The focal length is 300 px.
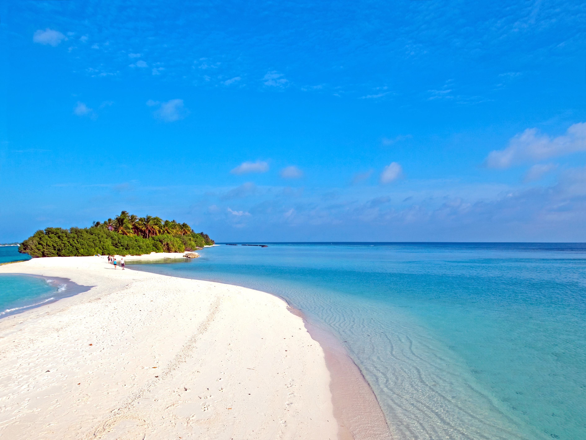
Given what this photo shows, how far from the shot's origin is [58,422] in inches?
219

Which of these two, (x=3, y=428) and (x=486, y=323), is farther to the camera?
(x=486, y=323)

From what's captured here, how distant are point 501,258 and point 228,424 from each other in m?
81.6

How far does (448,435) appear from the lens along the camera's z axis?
20.4 feet

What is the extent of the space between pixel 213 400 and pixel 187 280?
20652 mm

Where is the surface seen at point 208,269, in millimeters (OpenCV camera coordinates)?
(-12143, 7036, 42312)

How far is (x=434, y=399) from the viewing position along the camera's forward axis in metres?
7.55

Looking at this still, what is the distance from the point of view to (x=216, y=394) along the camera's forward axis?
6840 millimetres

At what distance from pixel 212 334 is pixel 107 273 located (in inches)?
1017

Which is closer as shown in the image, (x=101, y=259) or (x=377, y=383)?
(x=377, y=383)

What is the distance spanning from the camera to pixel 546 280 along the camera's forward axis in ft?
101

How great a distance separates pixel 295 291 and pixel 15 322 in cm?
1651

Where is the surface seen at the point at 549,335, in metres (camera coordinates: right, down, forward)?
(11.01, 4.95, 12.72)

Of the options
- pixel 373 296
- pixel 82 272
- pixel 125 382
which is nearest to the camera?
pixel 125 382

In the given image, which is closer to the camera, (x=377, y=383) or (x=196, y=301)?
(x=377, y=383)

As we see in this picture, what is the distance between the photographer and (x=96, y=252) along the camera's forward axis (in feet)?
187

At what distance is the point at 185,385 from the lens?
7.12 metres

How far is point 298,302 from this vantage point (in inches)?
763

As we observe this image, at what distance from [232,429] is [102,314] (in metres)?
10.9

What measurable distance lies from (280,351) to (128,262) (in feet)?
174

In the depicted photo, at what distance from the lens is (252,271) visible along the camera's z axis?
3962 centimetres

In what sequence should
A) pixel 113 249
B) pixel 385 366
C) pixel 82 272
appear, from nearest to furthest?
1. pixel 385 366
2. pixel 82 272
3. pixel 113 249

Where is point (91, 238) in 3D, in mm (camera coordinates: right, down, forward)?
(-38633, 3530, 56875)
